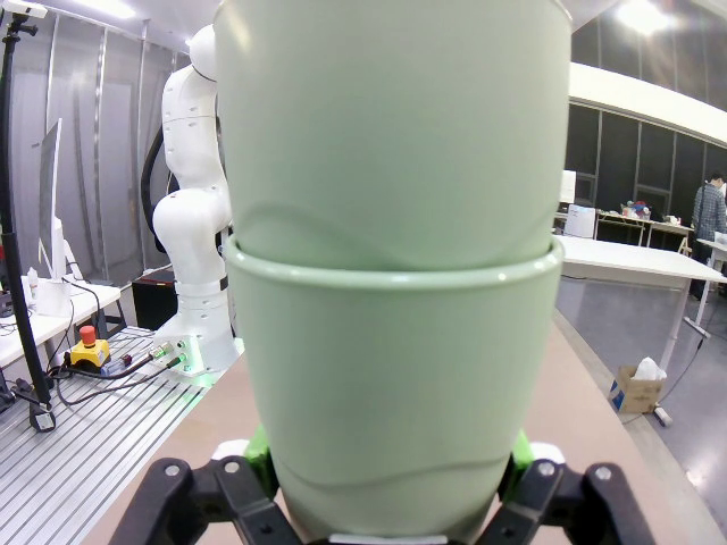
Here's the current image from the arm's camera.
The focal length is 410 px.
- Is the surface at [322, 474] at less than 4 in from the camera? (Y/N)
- Y.
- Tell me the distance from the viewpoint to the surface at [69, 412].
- Approximately 25.4 in.
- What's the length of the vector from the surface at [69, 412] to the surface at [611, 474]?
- Approximately 34.9 in.
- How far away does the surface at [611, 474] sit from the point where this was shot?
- Approximately 3.1 in.
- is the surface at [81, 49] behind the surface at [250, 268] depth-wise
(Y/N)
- Y.
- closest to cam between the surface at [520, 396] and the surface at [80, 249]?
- The surface at [520, 396].
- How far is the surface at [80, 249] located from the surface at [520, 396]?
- Approximately 150.5 in.
